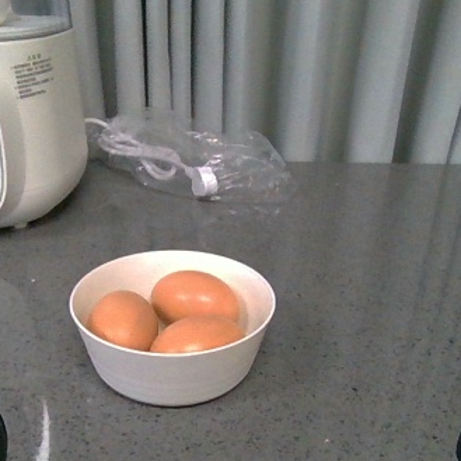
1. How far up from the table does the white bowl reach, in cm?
about 4.5 cm
